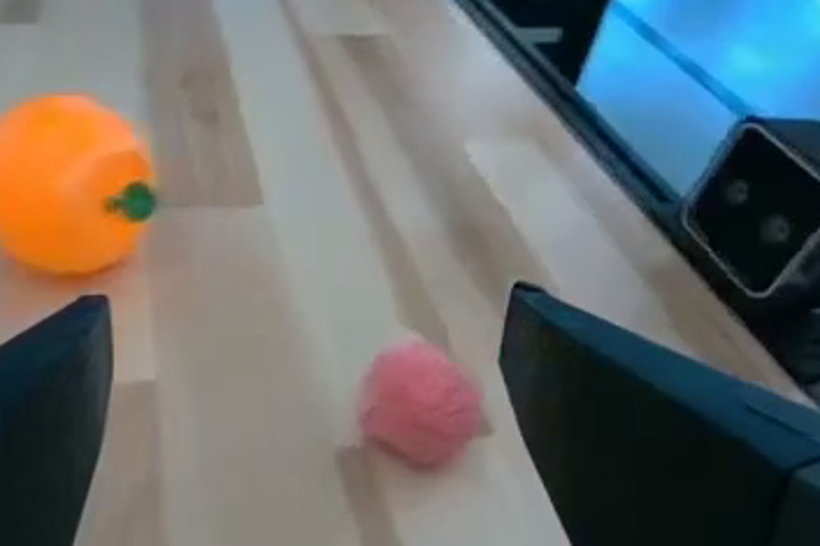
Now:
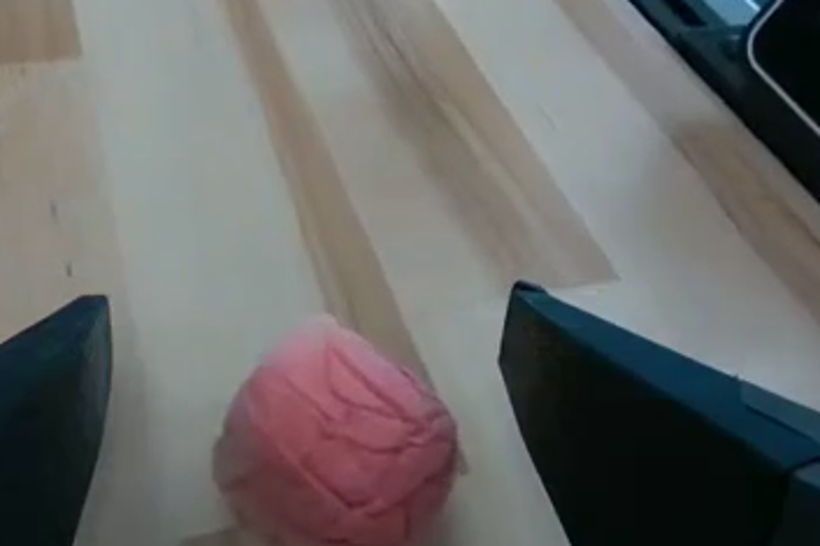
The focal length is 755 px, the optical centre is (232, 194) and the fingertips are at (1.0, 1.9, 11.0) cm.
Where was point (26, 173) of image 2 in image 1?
[238, 268]
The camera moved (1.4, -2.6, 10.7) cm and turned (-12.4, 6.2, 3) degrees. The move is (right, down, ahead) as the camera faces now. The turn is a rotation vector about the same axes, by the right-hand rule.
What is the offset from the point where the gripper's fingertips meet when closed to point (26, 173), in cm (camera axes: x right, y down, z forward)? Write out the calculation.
Same point in image 1: (238, 268)
Lens distortion: small
Corrected for the turn = (238, 268) rotated by (12.4, -6.2, -3) degrees = (155, 106)
Parallax in x = 155 - 26 = 129 px
Pixels from centre = 155 - 232 = -77 px
Depth = (focal length * move right - pixels from centre * move ahead) / parallax = (755 * 1.4 - (-77) * 10.7) / 129 = (1057 - (-823.9)) / 129 = 1880.9 / 129 = 14.6 cm
Right of the camera = (x - centre x) * depth / focal length = (26 - 232) * 14.6 / 755 = -4.0 cm
Down from the camera = (y - centre y) * depth / focal length = (173 - 194) * 14.6 / 755 = -0.4 cm
Offset = (right, down, depth) - fingertips = (-4.0, -0.4, 14.6) - (1.0, 1.9, 11.0) = (-5.0, -2.3, 3.6) cm
Between the fingers? no
